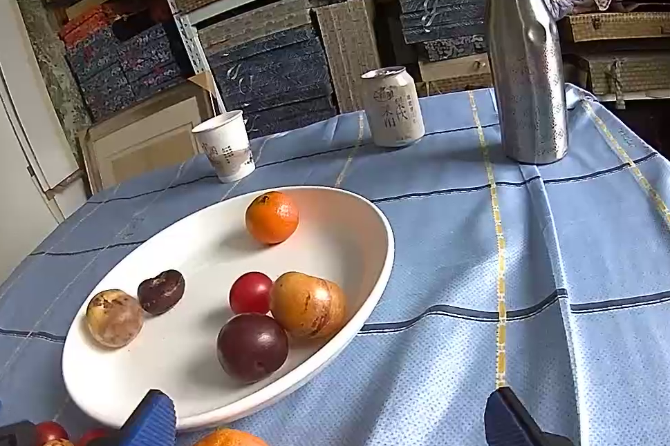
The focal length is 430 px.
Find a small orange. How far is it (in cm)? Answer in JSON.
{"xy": [272, 218], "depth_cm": 34.1}
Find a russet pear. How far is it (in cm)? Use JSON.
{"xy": [308, 304], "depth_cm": 22.7}
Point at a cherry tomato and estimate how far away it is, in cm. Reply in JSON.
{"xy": [252, 293], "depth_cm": 26.9}
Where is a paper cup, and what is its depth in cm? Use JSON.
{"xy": [225, 146], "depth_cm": 52.3}
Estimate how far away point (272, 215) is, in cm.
34.1
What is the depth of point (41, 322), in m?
0.40
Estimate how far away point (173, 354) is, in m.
0.28
